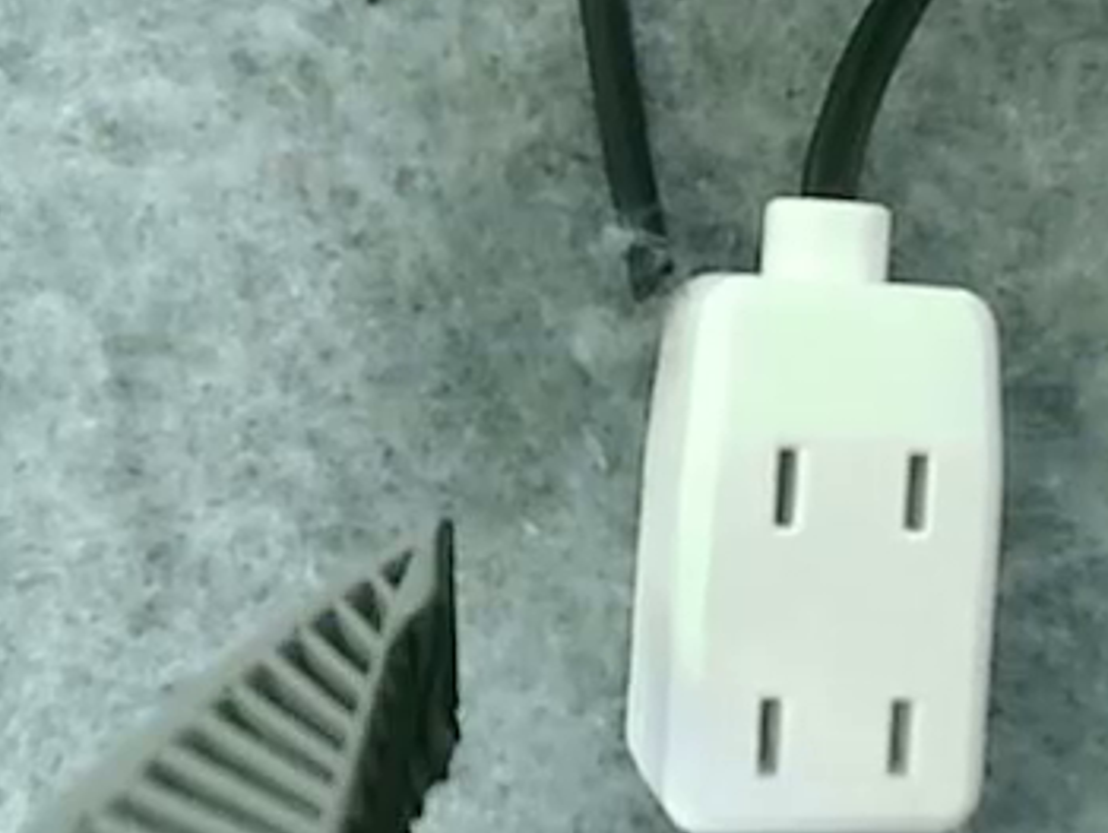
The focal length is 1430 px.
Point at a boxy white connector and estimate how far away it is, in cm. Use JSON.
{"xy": [824, 441], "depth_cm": 12.2}
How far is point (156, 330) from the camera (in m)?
0.137
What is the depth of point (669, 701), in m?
0.123
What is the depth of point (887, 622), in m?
0.123
